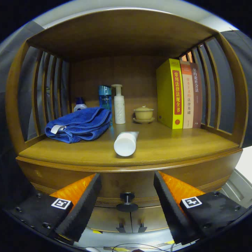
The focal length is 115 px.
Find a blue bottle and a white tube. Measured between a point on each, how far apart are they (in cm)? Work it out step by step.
Blue bottle: at (105, 97), depth ≈ 43.5 cm
White tube: at (125, 142), depth ≈ 18.0 cm
Offset across the image ≈ 19.2 cm
Depth offset = 43.5 − 18.0 = 25.5 cm
Distance = √(offset across the image² + depth offset²) = √(19.2² + 25.5²) = 31.9 cm
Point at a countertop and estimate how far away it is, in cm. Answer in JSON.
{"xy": [181, 146], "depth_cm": 21.9}
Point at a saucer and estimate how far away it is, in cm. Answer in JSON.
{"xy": [143, 121], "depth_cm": 43.7}
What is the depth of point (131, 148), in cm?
18.1
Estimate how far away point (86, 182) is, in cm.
11.9
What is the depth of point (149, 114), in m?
0.437
